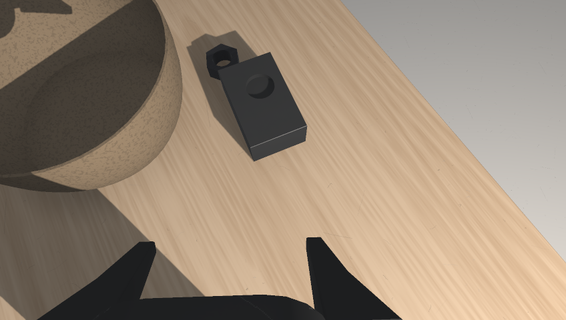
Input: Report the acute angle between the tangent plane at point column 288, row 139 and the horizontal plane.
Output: 90°
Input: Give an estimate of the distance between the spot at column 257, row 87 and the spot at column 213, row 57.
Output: 8.1cm
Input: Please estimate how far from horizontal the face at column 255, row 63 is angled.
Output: 0°
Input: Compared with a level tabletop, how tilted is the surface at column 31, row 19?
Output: 80°
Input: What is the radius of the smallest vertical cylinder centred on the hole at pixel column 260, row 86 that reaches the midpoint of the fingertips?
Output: 19.5cm
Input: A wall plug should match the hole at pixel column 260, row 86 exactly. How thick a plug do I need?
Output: 3.3cm
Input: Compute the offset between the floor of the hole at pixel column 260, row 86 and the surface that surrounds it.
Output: 0.6cm
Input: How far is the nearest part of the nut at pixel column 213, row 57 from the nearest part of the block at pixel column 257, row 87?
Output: 0.9cm
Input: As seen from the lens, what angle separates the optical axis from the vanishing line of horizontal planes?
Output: 69°
